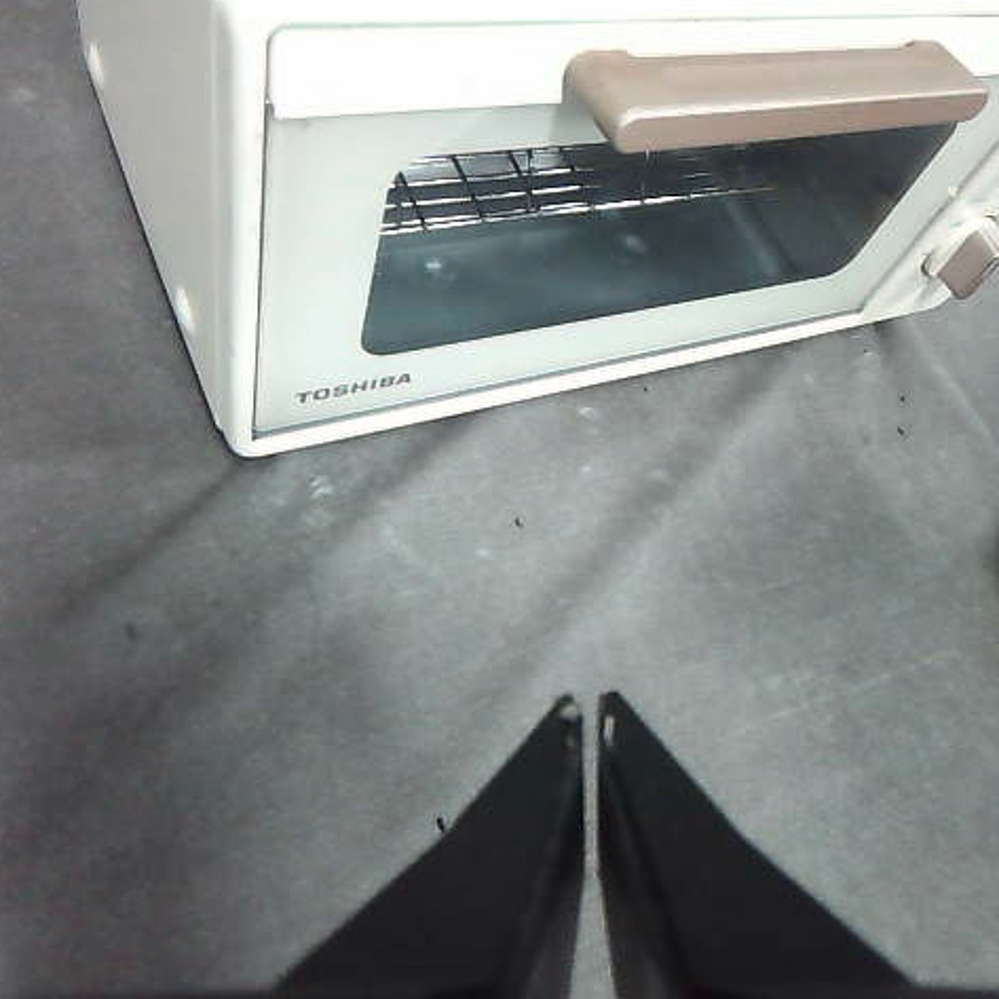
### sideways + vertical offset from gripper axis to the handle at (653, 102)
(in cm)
right 1.5, then up 7.9

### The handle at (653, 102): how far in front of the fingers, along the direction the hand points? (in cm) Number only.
14.5

